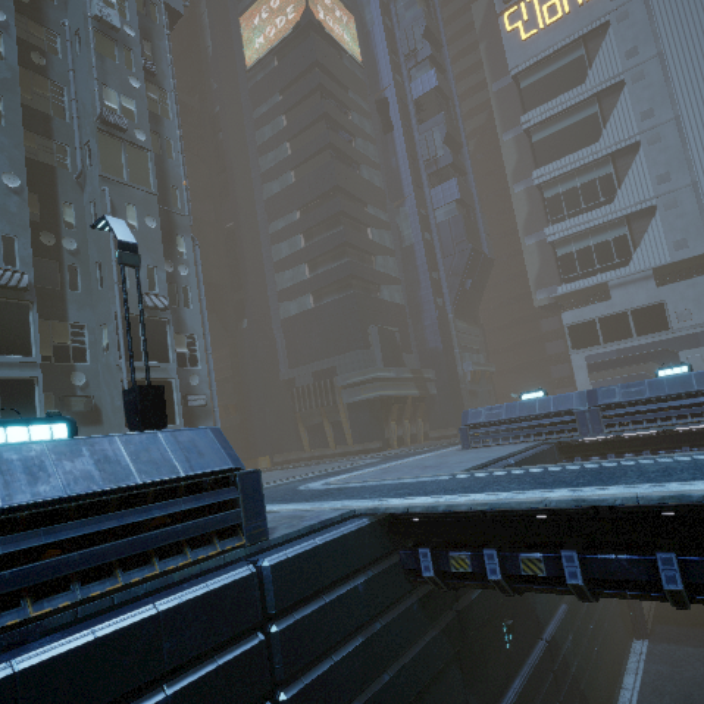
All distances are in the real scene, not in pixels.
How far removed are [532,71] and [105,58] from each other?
42285mm

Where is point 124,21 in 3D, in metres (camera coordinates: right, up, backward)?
(-12.02, 17.27, -25.43)

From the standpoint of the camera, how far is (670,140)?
4215cm

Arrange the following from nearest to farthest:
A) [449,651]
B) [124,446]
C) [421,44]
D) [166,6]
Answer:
[124,446] < [449,651] < [166,6] < [421,44]

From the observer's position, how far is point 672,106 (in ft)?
139

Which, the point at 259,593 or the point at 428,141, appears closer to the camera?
the point at 259,593

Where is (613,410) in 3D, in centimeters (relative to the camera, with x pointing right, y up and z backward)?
(1110, -256, -2031)

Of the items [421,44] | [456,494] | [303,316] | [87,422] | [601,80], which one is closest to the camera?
[456,494]

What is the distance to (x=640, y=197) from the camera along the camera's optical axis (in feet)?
141

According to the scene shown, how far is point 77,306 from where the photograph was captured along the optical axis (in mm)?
21061

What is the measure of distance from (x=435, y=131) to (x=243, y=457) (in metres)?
37.4

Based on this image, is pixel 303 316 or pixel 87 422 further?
pixel 303 316

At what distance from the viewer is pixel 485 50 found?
5564cm

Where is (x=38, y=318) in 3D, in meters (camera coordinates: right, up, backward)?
(-13.32, 1.39, -19.63)

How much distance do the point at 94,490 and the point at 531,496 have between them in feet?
22.3

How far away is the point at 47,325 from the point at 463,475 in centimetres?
1827

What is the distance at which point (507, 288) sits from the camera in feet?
209

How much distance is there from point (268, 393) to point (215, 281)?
448 inches

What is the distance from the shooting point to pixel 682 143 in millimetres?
41604

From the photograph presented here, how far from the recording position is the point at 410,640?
9.27 metres

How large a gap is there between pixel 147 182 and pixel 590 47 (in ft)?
146

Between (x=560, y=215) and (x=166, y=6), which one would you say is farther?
(x=560, y=215)

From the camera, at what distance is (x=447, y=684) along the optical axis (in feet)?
34.0
